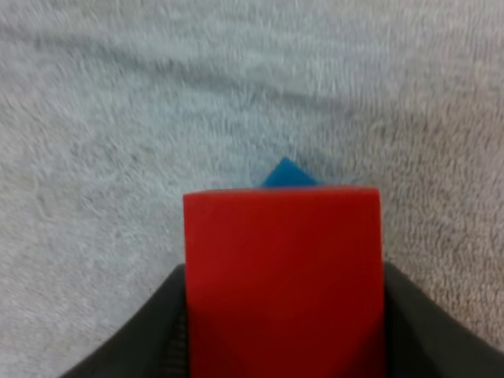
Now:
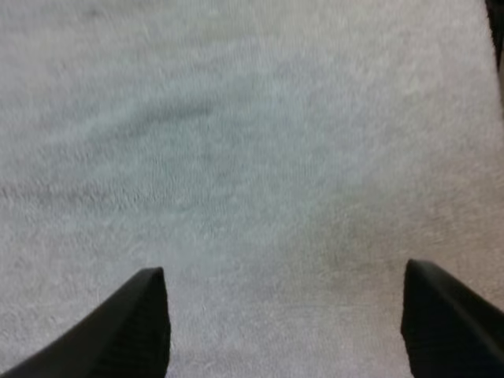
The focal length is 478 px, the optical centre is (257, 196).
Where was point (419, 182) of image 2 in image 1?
out of view
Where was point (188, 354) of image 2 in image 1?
[349, 104]
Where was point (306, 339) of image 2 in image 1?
out of view
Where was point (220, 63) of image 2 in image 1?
out of view
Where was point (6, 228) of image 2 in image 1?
out of view
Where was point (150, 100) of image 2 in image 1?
out of view
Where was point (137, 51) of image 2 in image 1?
out of view
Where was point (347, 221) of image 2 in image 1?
out of view
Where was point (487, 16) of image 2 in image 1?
out of view
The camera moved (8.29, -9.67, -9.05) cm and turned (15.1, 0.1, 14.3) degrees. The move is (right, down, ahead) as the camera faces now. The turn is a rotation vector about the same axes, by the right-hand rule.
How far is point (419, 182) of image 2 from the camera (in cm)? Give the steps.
Match in image 1: out of view, so can't triangulate
Depth ≈ 33.0 cm
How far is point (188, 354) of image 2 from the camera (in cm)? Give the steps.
Match in image 1: (349, 104)
Lens distortion: small
Without the rotation = (349, 104) rotated by (-15.1, -0.1, -14.3) degrees = (337, 211)
Parallax in x = 337 − 188 = 149 px
Pixels from centre = 337 − 257 = 80 px
Depth = (focal length × move right − pixels from centre × move ahead) ÷ parallax = (478 × 8.29 − 80 × (-9.05)) ÷ 149 = (3962.62 − (-724)) ÷ 149 = 4686.62 ÷ 149 = 31.5 cm
